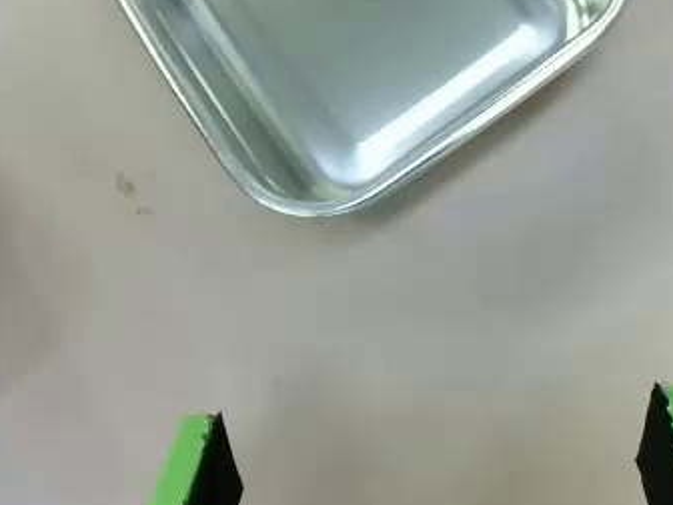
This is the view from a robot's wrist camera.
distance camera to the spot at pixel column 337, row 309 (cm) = 24.4
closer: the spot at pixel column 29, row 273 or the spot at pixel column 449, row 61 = spot at pixel column 449, row 61
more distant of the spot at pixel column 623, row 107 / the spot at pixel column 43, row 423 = spot at pixel column 43, row 423
